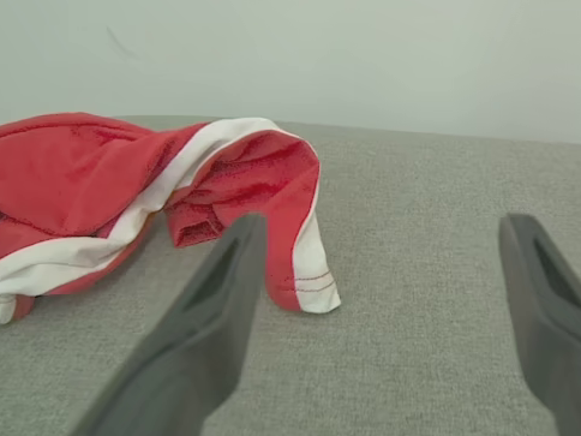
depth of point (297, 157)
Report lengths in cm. approximately 27.3 centimetres
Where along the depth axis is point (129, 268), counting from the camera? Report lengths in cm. approximately 30.3 centimetres
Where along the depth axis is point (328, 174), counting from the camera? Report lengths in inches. approximately 14.8 inches
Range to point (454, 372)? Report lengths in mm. approximately 231 millimetres
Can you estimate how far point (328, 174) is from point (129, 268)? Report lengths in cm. approximately 13.7 centimetres
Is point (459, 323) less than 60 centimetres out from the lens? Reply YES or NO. YES
